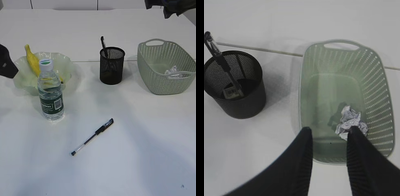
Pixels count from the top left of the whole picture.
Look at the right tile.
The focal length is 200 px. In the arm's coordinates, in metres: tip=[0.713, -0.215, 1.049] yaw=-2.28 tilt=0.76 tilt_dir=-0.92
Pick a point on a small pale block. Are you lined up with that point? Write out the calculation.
Small pale block: pixel (231, 93)
Spot straight below the gripper: (298, 147)
Gap right in the picture ≈ -0.124 m
Gap up in the picture ≈ 0.097 m
Picture right, in the arm's axes = (cos(yaw), sin(yaw)) = (cos(-2.28), sin(-2.28)) = (-0.651, -0.759)
Picture up, in the arm's axes = (-sin(yaw), cos(yaw)) = (0.759, -0.651)
Move = gap right × picture right + gap up × picture up = -0.124 × (-0.651, -0.759) + 0.097 × (0.759, -0.651) = (0.154, 0.031) m
Target = tip + move = (0.713, -0.215) + (0.154, 0.031) = (0.867, -0.184) m
Distance to move = √(0.154² + 0.031²) = 0.157 m
Lined up (within 0.02 m)? 0.157 ≥ 0.02, so no
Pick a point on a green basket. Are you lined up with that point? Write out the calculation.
Green basket: pixel (379, 102)
Spot straight below the gripper: (298, 147)
Gap right in the picture ≈ 0.146 m
Gap up in the picture ≈ 0.079 m
Picture right, in the arm's axes = (cos(yaw), sin(yaw)) = (cos(-2.28), sin(-2.28)) = (-0.651, -0.759)
Picture up, in the arm's axes = (-sin(yaw), cos(yaw)) = (0.759, -0.651)
Move = gap right × picture right + gap up × picture up = 0.146 × (-0.651, -0.759) + 0.079 × (0.759, -0.651) = (-0.035, -0.162) m
Target = tip + move = (0.713, -0.215) + (-0.035, -0.162) = (0.678, -0.377) m
Distance to move = √((-0.035)² + (-0.162)²) = 0.166 m
Lined up (within 0.02 m)? 0.166 ≥ 0.02, so no
